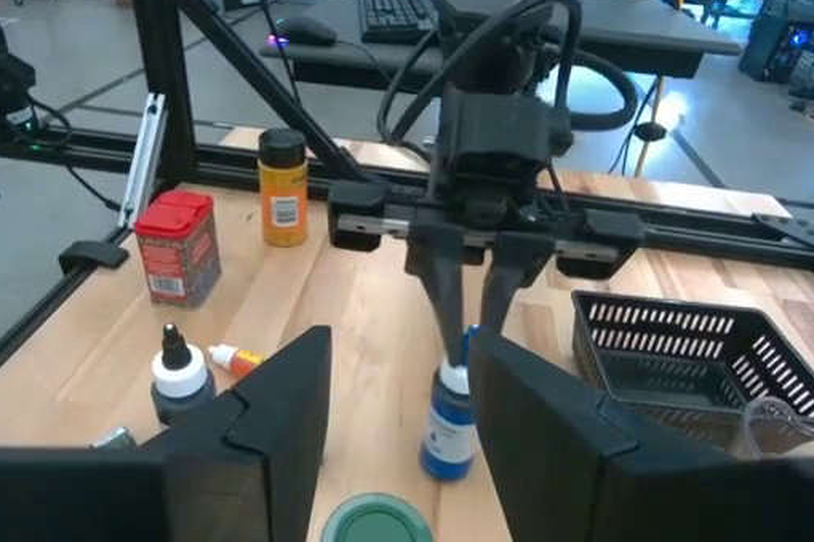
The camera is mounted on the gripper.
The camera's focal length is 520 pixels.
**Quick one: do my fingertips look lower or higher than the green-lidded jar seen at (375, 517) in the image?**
In the image, the fingertips appear higher than the green-lidded jar seen at (375, 517).

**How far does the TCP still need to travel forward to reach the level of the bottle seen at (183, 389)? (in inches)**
About 5.4in along the axis.

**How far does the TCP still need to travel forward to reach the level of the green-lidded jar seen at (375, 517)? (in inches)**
About 2.4in along the axis.

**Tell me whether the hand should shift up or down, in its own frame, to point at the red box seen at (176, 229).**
You'd move down.

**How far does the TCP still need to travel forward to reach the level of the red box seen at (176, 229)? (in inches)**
About 11.6in along the axis.

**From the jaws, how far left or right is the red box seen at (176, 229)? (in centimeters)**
Should be 15.8cm left.

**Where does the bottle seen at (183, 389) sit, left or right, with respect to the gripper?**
Should be left.

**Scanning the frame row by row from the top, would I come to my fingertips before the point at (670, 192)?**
No.

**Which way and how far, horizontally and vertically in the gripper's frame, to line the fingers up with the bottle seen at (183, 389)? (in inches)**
Move the gripper 4.2in left and 4.2in down.

